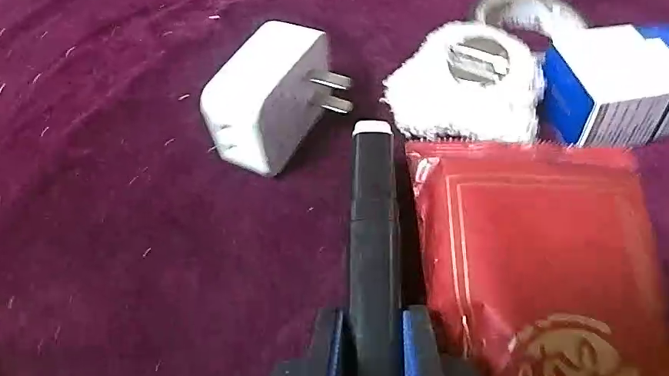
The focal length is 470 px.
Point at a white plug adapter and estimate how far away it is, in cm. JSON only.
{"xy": [267, 100], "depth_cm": 15.2}
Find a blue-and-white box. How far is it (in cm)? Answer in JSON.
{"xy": [629, 85], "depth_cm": 14.9}
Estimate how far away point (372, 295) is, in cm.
11.7
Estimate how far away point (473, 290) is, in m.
0.12
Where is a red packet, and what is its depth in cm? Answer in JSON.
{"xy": [537, 264], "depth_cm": 12.8}
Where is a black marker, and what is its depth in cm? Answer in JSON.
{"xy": [373, 219], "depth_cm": 13.3}
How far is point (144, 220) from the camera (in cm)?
17.1
